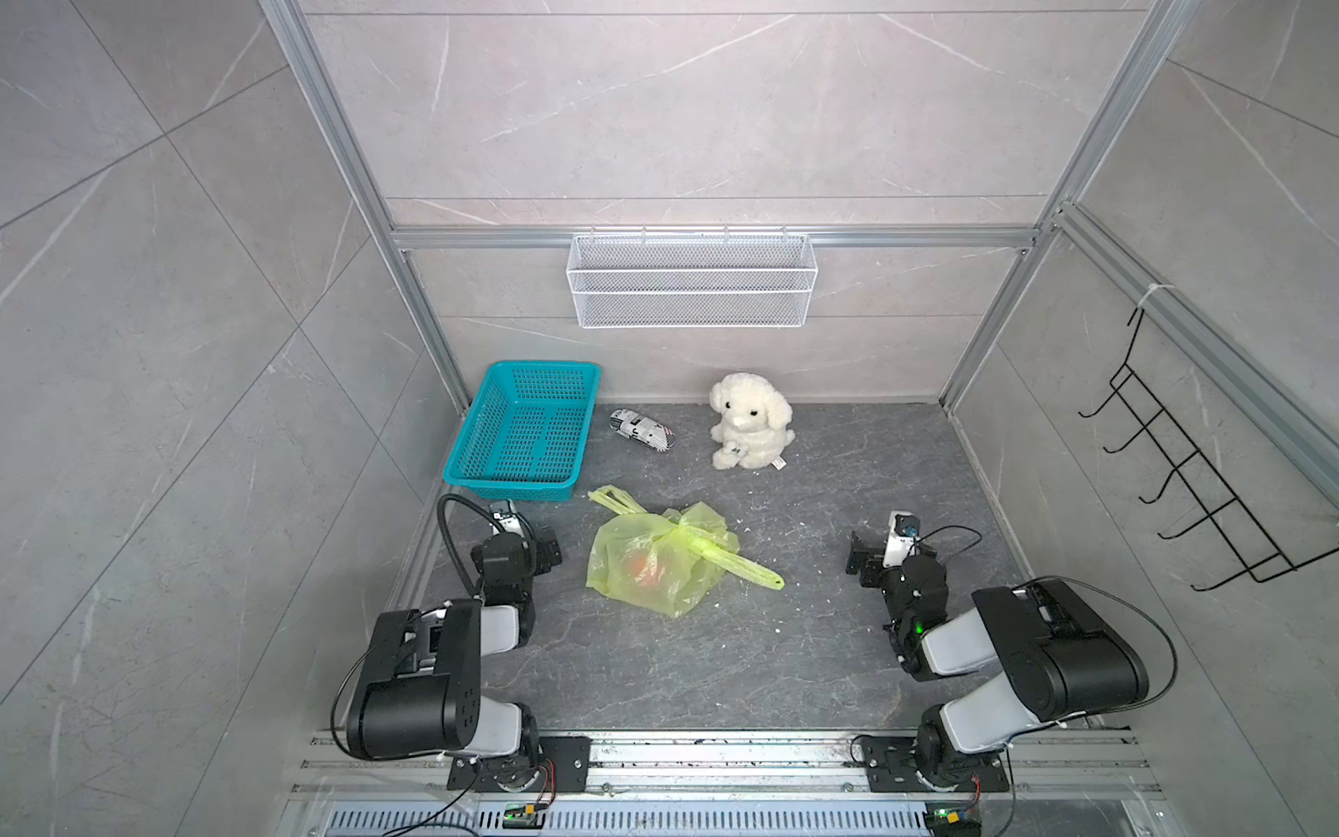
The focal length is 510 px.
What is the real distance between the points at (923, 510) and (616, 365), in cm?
73.6
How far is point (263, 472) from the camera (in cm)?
67.9
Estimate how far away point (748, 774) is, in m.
0.750
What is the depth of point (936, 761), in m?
0.672
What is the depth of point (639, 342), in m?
1.138
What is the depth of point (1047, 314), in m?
0.956
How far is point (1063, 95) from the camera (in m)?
0.779
